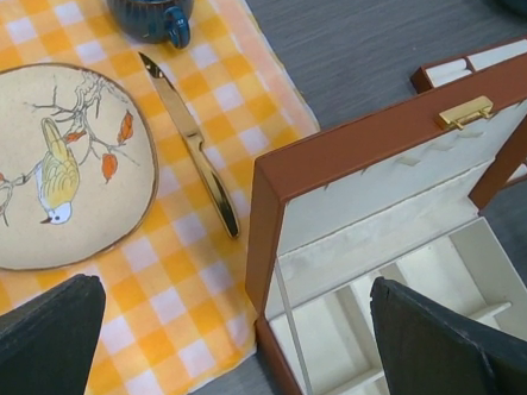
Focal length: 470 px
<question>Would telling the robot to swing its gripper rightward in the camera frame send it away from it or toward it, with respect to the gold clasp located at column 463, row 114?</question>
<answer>Toward it.</answer>
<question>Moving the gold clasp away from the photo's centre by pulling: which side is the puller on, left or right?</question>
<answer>Right.</answer>
